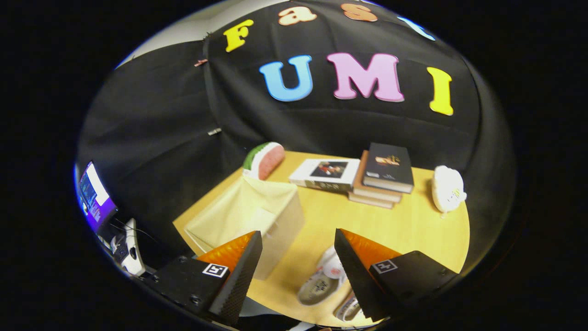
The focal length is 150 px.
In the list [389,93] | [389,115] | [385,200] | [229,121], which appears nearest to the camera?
[385,200]

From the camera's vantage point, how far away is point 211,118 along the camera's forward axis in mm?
1010

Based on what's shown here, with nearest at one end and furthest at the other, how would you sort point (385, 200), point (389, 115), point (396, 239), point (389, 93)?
1. point (396, 239)
2. point (385, 200)
3. point (389, 93)
4. point (389, 115)

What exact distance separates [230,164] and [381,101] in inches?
47.21

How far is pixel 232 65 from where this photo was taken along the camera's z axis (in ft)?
2.420

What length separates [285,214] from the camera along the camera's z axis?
32.4 centimetres

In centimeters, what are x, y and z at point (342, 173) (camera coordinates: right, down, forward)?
(16.4, 0.9, 53.5)

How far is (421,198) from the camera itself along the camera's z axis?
413mm

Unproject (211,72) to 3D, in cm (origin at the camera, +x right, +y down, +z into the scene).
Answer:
(-71.0, -93.1, 80.8)

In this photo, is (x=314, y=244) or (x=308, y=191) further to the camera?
(x=308, y=191)

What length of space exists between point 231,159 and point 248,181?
33.16 inches

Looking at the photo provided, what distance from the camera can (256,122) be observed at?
934 millimetres

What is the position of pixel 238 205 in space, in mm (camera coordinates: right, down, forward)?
(-193, 125, 447)

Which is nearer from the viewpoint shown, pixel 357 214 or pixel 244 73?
pixel 357 214

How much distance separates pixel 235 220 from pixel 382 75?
3.067 feet

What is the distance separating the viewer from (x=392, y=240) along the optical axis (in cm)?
31.9

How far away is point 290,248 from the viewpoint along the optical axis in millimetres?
371

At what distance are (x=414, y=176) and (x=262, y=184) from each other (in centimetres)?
62.8

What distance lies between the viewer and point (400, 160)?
46.3 centimetres

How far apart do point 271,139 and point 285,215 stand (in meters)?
0.758

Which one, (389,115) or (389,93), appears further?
(389,115)

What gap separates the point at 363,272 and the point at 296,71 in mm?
907

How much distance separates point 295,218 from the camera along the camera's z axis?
1.228ft
